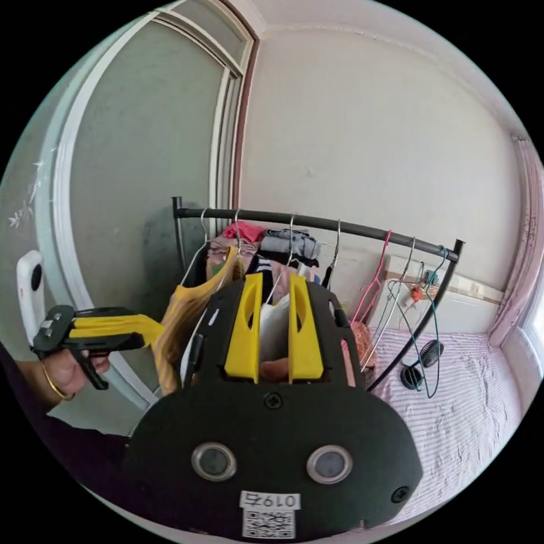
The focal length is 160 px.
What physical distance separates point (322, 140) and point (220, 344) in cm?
112.6

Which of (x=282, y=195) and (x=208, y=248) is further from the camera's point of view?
(x=282, y=195)

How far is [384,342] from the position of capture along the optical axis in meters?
0.878

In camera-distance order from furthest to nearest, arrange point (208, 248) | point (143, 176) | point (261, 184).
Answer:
1. point (261, 184)
2. point (208, 248)
3. point (143, 176)

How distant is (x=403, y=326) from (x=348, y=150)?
4.160ft

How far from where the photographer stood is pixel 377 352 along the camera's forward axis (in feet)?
2.686

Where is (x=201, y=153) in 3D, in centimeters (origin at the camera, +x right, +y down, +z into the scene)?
(-37.3, -62.2, 67.5)

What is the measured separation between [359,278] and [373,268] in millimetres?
114

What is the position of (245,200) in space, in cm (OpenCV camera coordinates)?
(-17.8, -48.1, 102.6)

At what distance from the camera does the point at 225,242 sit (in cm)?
77.4

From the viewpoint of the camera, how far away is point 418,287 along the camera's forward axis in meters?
0.818

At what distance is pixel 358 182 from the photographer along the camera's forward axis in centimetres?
81.0

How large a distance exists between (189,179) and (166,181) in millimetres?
148

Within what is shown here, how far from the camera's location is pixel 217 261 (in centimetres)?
69.4

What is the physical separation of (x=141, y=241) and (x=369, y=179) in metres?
1.224

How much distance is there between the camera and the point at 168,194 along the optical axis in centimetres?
58.6

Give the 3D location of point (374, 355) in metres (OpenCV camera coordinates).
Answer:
(0.637, 0.514, 0.803)

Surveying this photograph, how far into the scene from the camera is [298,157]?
2.755ft

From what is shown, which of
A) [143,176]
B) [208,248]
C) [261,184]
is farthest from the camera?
[261,184]

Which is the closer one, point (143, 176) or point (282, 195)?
point (143, 176)

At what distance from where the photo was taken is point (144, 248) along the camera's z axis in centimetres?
53.7

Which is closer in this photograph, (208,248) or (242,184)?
(208,248)

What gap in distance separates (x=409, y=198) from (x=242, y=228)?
105.1cm
